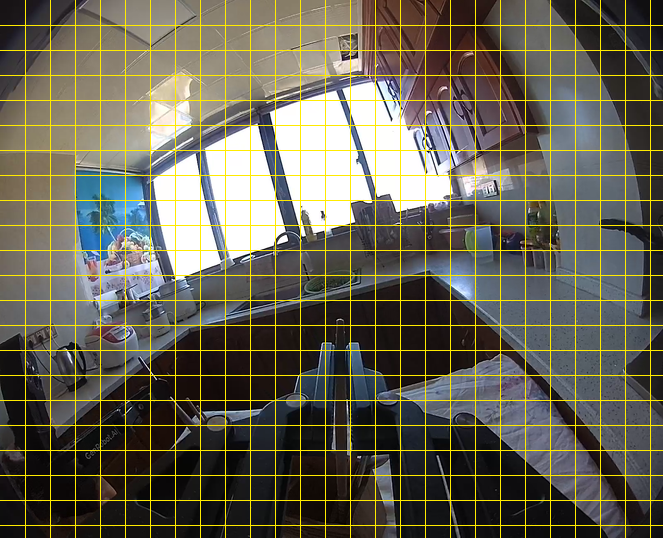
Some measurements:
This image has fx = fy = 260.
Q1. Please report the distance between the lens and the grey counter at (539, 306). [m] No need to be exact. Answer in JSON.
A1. {"result_m": 0.5}

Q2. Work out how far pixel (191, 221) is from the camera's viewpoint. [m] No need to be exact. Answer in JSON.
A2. {"result_m": 2.0}

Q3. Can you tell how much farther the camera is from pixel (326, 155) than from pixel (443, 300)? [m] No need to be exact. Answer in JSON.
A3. {"result_m": 0.8}

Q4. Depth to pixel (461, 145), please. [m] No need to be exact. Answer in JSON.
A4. {"result_m": 0.9}

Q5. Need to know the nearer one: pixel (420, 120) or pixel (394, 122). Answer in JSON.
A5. {"result": "pixel (420, 120)"}

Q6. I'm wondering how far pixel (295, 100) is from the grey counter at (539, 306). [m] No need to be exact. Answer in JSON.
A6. {"result_m": 2.1}

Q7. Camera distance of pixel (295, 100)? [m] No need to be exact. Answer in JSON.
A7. {"result_m": 1.7}

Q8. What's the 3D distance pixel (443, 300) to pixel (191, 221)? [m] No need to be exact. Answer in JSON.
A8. {"result_m": 2.1}

